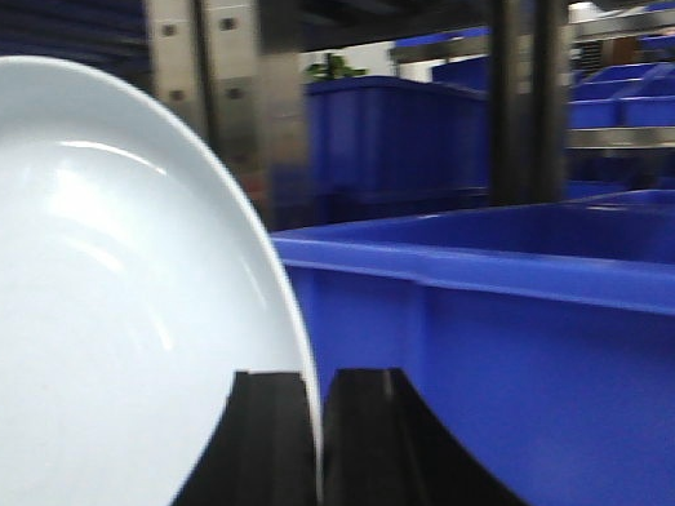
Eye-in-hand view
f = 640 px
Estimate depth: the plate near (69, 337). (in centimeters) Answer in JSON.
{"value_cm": 17}
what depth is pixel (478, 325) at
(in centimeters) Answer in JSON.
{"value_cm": 29}
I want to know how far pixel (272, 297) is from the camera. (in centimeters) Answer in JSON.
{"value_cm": 15}
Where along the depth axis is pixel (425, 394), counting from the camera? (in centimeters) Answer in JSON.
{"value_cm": 32}
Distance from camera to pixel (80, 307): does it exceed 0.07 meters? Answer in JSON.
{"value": true}
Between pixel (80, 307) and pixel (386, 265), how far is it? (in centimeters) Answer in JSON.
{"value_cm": 17}
